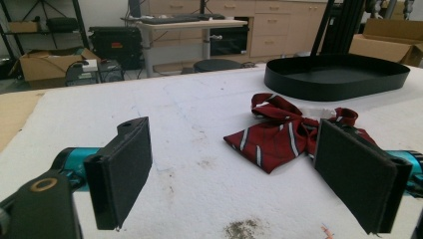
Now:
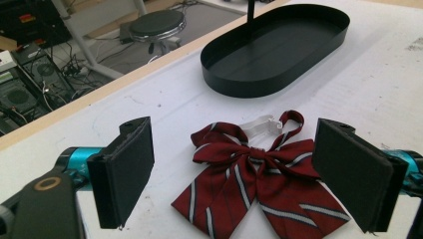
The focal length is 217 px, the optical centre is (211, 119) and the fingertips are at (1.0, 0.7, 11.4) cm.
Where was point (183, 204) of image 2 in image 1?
[235, 139]
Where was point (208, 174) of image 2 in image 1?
[261, 126]
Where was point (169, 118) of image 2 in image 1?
[229, 96]
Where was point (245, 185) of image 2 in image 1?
[296, 139]
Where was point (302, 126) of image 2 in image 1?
[356, 119]
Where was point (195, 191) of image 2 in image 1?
[247, 134]
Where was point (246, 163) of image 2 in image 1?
[299, 126]
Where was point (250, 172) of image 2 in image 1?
[302, 133]
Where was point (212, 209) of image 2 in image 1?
[262, 148]
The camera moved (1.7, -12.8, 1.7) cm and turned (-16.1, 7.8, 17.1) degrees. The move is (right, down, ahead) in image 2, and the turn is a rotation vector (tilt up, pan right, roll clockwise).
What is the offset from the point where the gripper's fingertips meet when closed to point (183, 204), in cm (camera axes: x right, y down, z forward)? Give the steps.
In image 1: (235, 139)
Lens distortion: small
With the camera's turn undone = (235, 139) rotated by (16.1, -7.8, -17.1) degrees = (201, 75)
Disparity in y = 75 - 204 = -129 px
Pixels from centre = 75 - 119 = -44 px
Depth = (focal length × move down - pixels from centre × move ahead) / disparity = (217 × (-12.8) - (-44) × 1.7) / (-129) = (-2777.6 - (-74.8)) / (-129) = -2702.8 / (-129) = 21.0 cm
Right of the camera = (x - centre x) × depth / focal length = (183 - 211) × 21.0 / 217 = -2.7 cm
Down from the camera = (y - centre y) × depth / focal length = (204 - 119) × 21.0 / 217 = 8.2 cm
From the fingertips = (right, down, depth) - fingertips = (-2.7, 8.2, 21.0) - (1.0, 0.7, 11.4) = (-3.7, 7.5, 9.6) cm
Would closing now pinch that exact spot? no
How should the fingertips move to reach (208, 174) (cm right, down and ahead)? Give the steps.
In image 1: (261, 126)
Lens distortion: small
With the camera's turn undone = (261, 126) rotated by (16.1, -7.8, -17.1) degrees = (223, 54)
Disparity in y = 54 - 174 = -120 px
Pixels from centre = 54 - 119 = -65 px
Depth = (focal length × move down - pixels from centre × move ahead) / disparity = (217 × (-12.8) - (-65) × 1.7) / (-120) = (-2777.6 - (-110.5)) / (-120) = -2667.1 / (-120) = 22.2 cm
Right of the camera = (x - centre x) × depth / focal length = (208 - 211) × 22.2 / 217 = -0.3 cm
Down from the camera = (y - centre y) × depth / focal length = (174 - 119) × 22.2 / 217 = 5.6 cm
From the fingertips = (right, down, depth) - fingertips = (-0.3, 5.6, 22.2) - (1.0, 0.7, 11.4) = (-1.3, 4.9, 10.8) cm
Would closing now pinch that exact spot? no
